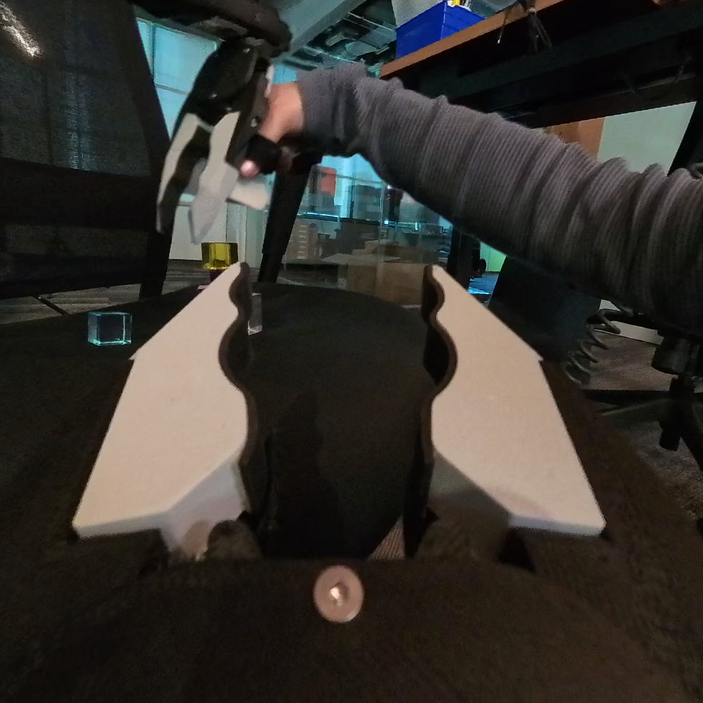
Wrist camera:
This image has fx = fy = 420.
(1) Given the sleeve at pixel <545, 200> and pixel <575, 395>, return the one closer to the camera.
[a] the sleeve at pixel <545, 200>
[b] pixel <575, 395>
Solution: b
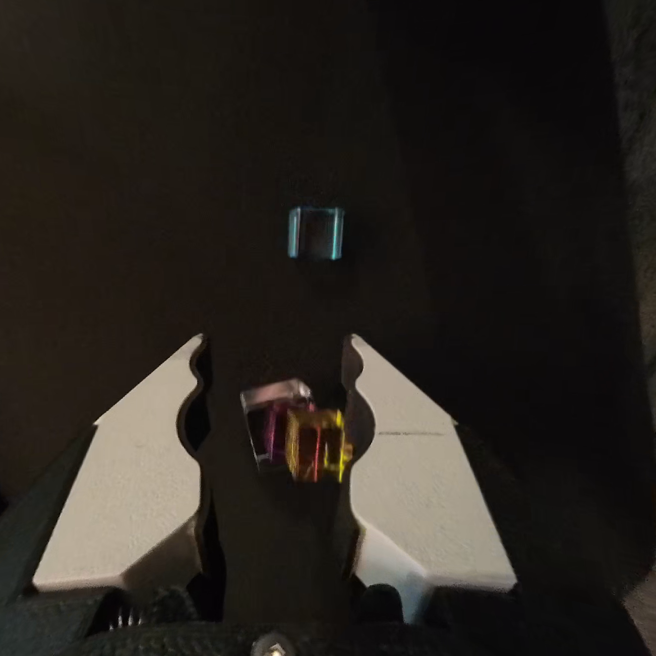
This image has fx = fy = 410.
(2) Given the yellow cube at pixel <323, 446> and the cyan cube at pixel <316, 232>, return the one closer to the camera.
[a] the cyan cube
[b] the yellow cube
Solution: b
